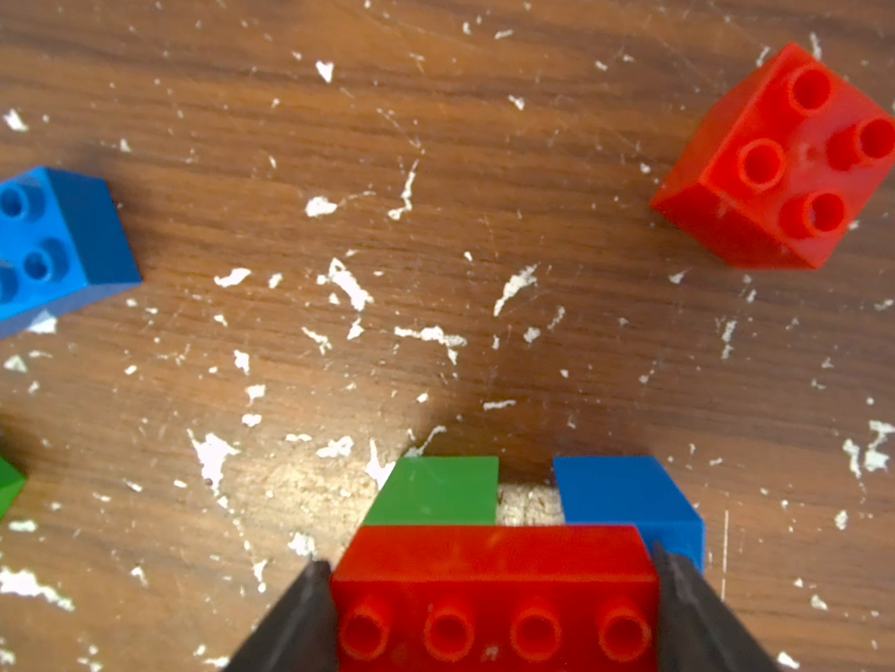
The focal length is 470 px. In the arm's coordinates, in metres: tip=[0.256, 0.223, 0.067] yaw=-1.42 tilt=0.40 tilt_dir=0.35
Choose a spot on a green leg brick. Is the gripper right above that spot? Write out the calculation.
Green leg brick: pixel (439, 489)
Where the gripper would land: (484, 590)
Error right in the image ~ -0.014 m
Error up in the image ~ 0.007 m
Image right, in the arm's axes = (cos(yaw), sin(yaw)) = (cos(-1.42), sin(-1.42)) = (0.150, -0.989)
Image up, in the arm's axes = (-sin(yaw), cos(yaw)) = (0.989, 0.150)
Move = error right * image right + error up * image up = -0.014 * (0.150, -0.989) + 0.007 * (0.989, 0.150) = (0.005, 0.015) m
New position = tip + move = (0.256, 0.223) + (0.005, 0.015) = (0.261, 0.238) m
Distance to move = sqrt(0.005**2 + 0.015**2) = 0.016 m
Lined up (within 0.02 m)? 0.016 < 0.02, so yes
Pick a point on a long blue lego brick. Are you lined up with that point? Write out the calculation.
Long blue lego brick: pixel (615, 489)
Where the gripper would land: (484, 590)
Error right in the image ~ 0.032 m
Error up in the image ~ 0.008 m
Image right, in the arm's axes = (cos(yaw), sin(yaw)) = (cos(-1.42), sin(-1.42)) = (0.150, -0.989)
Image up, in the arm's axes = (-sin(yaw), cos(yaw)) = (0.989, 0.150)
Move = error right * image right + error up * image up = 0.032 * (0.150, -0.989) + 0.008 * (0.989, 0.150) = (0.013, -0.030) m
New position = tip + move = (0.256, 0.223) + (0.013, -0.030) = (0.269, 0.193) m
Distance to move = sqrt(0.013**2 + (-0.030)**2) = 0.033 m
Lined up (within 0.02 m)? 0.033 >= 0.02, so no
